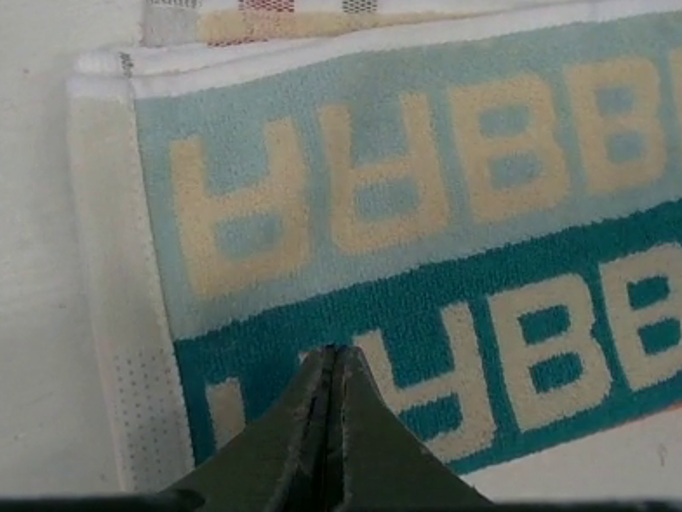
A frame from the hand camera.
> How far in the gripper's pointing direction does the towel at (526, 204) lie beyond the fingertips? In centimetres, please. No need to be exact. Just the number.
7
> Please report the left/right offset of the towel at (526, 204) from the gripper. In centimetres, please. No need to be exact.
6 to the right
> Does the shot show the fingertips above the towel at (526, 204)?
no
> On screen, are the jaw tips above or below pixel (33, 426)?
above
